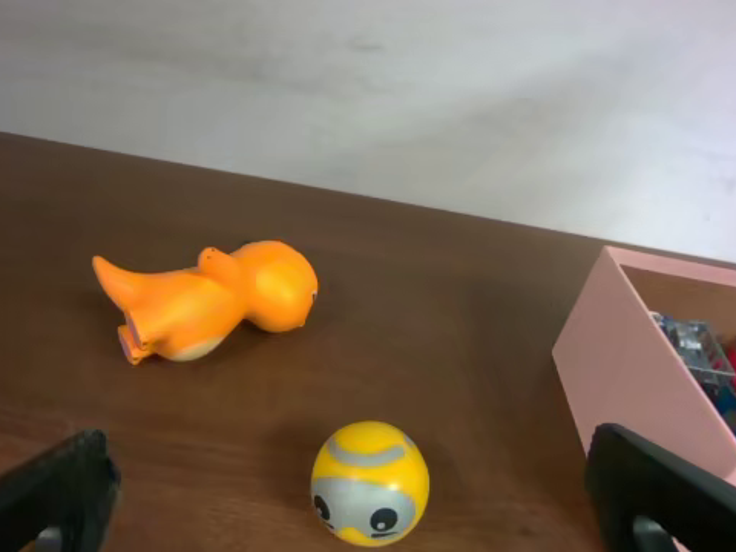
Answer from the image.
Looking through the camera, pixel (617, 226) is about sixty-three centimetres away.
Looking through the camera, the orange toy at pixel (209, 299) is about thirty-two centimetres away.
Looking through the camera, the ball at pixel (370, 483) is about twenty-two centimetres away.
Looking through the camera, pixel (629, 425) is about twenty-nine centimetres away.
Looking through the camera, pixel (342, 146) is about sixty centimetres away.
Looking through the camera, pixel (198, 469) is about twenty-seven centimetres away.
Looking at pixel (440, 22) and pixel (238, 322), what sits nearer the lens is pixel (238, 322).
